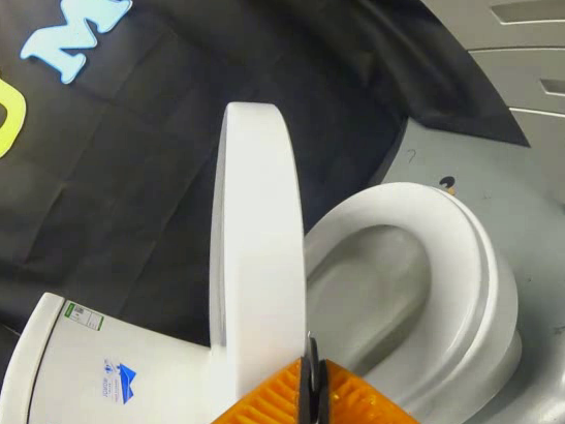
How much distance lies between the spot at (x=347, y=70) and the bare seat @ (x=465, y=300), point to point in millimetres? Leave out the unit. 1064
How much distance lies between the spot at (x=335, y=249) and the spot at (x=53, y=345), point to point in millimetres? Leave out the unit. 417
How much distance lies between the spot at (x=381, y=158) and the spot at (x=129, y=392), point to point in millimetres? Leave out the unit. 1077
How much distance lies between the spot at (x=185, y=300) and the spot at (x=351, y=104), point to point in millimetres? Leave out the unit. 943
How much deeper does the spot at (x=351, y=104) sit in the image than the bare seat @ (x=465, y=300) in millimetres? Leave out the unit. 864
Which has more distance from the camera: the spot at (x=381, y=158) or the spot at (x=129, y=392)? spot at (x=381, y=158)
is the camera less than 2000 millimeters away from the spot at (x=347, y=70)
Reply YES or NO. YES.
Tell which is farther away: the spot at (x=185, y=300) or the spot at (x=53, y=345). spot at (x=185, y=300)
